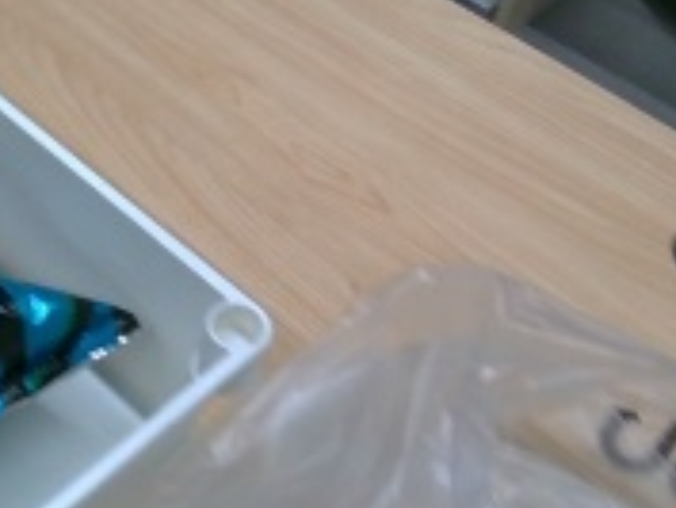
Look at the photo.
> Give the depth of the bin located at (70, 196) relative to the camera.
26.9 cm.
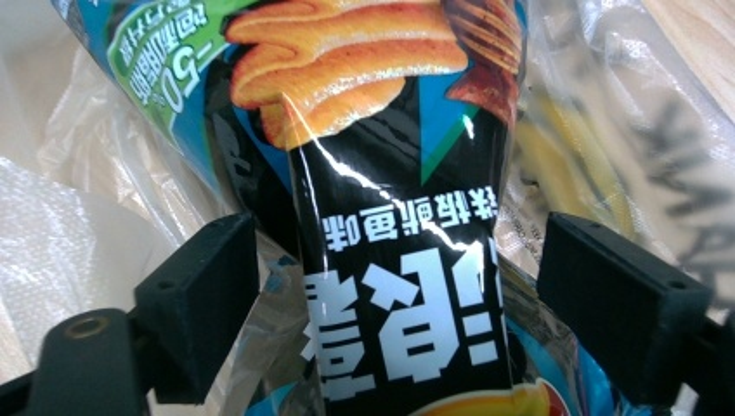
> Give the depth of the snack packet located at (390, 215) relative to the camera.
7.1 cm.
